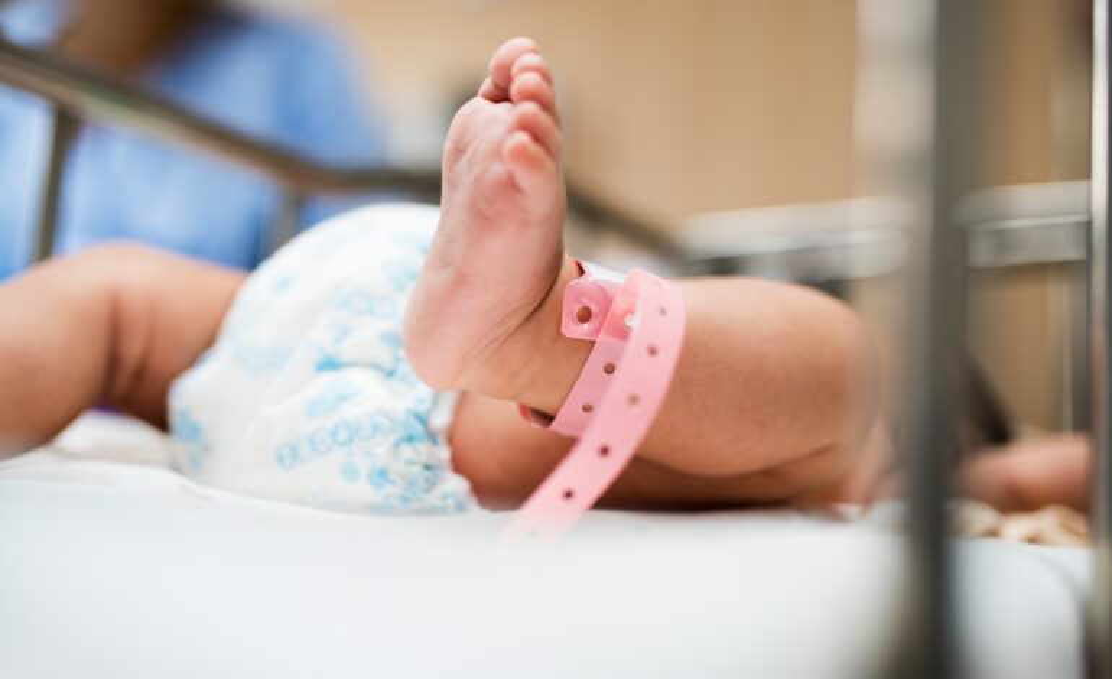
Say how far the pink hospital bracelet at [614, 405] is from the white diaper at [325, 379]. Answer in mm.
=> 101 mm
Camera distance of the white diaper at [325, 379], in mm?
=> 404 mm
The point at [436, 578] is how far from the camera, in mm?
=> 306 mm
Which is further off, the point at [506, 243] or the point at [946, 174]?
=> the point at [506, 243]
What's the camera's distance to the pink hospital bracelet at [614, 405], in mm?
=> 339 mm
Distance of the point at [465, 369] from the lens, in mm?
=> 350 mm
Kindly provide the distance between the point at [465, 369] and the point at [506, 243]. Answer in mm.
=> 37 mm
